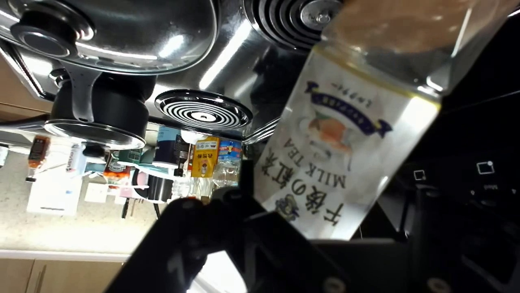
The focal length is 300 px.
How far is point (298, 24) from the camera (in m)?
0.359
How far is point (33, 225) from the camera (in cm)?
165.5
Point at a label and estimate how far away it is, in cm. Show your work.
Position in the image: (230, 147)
Edges: (218, 150), (241, 150)
Size in the image = 241 - 218 = 23 px
Actual size ≈ 7.4 cm
Distance = focal length × actual size / size in the image = 300 × 7.4 / 23 = 96.5 cm
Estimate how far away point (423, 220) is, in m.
0.098
